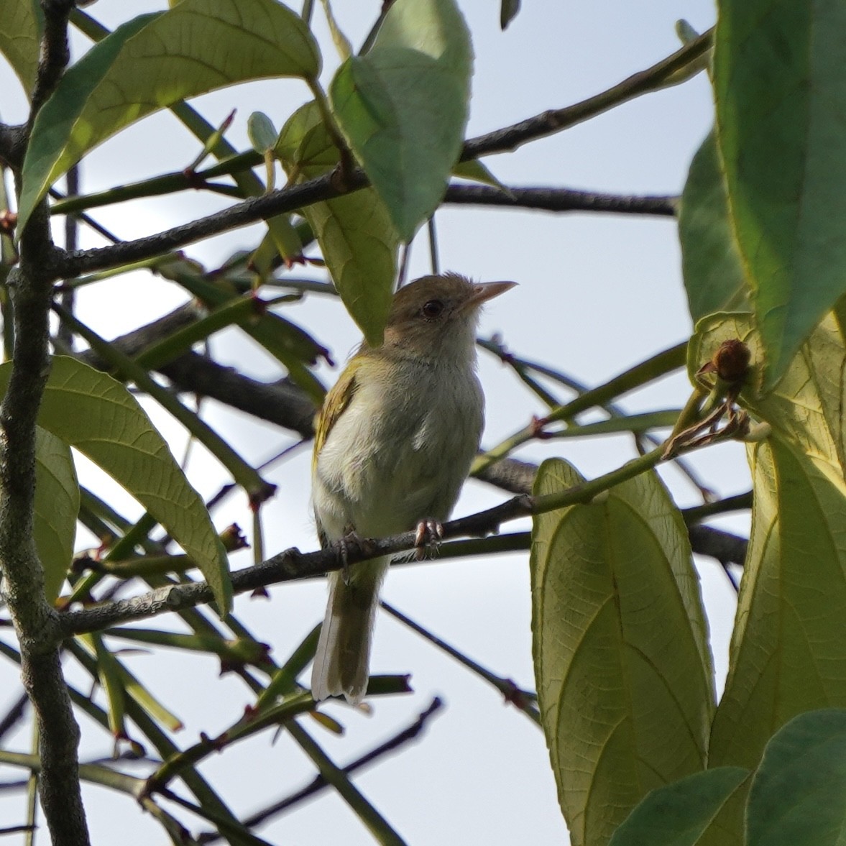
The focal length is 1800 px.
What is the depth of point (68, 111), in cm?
22.2
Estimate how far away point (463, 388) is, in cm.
45.5
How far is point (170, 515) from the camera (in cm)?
25.8
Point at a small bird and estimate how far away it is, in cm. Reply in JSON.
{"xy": [392, 453], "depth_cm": 44.4}
